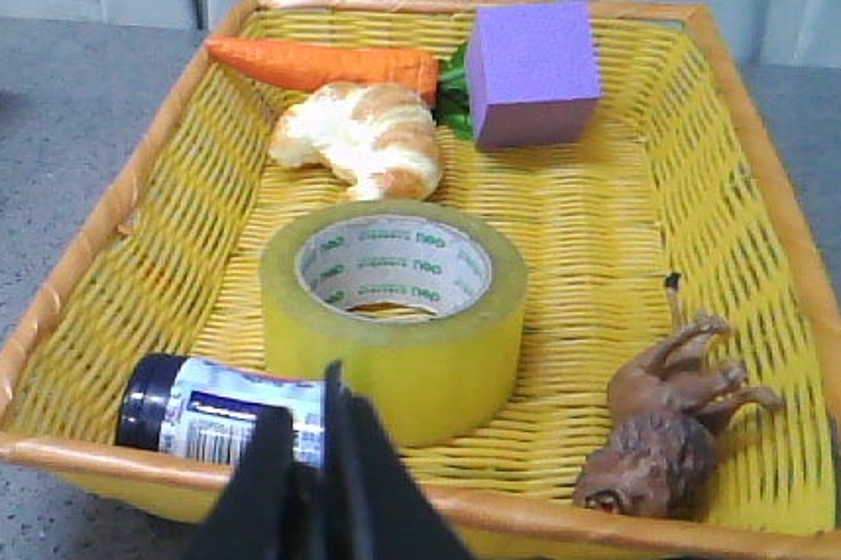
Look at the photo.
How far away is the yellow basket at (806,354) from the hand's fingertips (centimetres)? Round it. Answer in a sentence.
The straight-line distance between the gripper tips and the yellow basket at (806,354) is 29 centimetres.

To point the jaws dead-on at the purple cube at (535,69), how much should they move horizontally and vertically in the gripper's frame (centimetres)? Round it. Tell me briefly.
It's 12 centimetres right and 4 centimetres down.

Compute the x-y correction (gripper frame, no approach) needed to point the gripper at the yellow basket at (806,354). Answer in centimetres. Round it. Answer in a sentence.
It's 17 centimetres right and 10 centimetres down in the gripper's frame.

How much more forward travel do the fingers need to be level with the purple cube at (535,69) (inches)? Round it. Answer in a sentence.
Counting only the direction the gripper points, the purple cube at (535,69) is ahead of the jaw tips by 16 inches.

